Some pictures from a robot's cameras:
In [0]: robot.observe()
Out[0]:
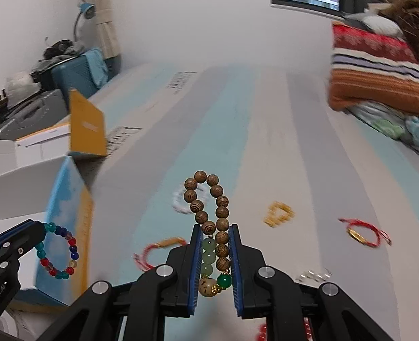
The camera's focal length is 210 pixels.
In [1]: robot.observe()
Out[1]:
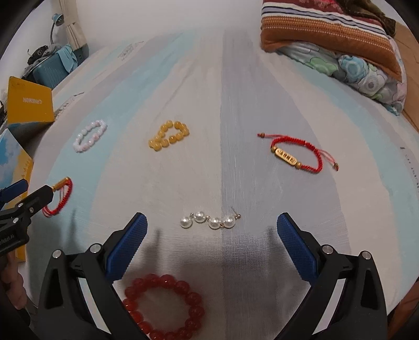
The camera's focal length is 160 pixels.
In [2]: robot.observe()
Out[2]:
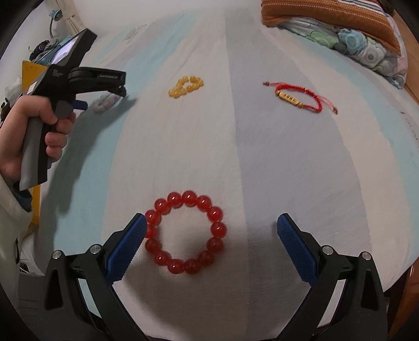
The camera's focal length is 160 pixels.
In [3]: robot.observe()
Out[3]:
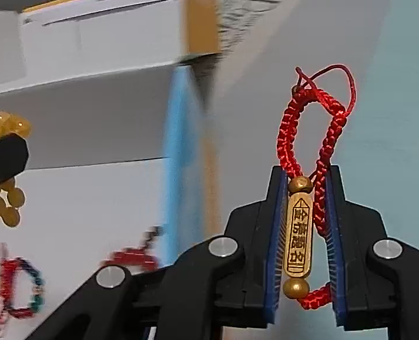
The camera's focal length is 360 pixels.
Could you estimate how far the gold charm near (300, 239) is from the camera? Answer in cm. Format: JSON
{"estimate_cm": 10.8}

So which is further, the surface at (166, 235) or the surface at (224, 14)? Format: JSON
{"estimate": "surface at (224, 14)"}

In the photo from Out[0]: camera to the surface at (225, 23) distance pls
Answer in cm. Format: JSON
{"estimate_cm": 94.9}

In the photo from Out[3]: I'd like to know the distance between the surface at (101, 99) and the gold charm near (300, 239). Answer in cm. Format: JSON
{"estimate_cm": 25.5}

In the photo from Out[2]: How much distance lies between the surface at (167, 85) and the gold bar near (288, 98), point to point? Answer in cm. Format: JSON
{"estimate_cm": 18.8}

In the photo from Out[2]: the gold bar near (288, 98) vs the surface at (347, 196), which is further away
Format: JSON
{"estimate": "gold bar near (288, 98)"}

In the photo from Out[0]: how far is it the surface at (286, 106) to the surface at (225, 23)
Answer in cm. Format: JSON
{"estimate_cm": 65.2}

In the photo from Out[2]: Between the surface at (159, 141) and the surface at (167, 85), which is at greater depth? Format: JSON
{"estimate": "surface at (167, 85)"}

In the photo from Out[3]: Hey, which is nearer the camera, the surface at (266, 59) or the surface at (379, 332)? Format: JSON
{"estimate": "surface at (379, 332)"}

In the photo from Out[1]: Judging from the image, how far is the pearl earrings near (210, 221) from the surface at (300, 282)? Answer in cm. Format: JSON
{"estimate_cm": 10.6}

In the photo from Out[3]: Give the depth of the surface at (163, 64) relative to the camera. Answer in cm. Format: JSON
{"estimate_cm": 28.0}

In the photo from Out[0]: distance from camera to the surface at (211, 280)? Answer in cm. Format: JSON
{"estimate_cm": 9.7}

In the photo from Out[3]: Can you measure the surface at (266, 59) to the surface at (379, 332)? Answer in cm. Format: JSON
{"estimate_cm": 35.0}

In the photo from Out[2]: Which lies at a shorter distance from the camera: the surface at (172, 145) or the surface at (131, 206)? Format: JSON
{"estimate": "surface at (131, 206)"}

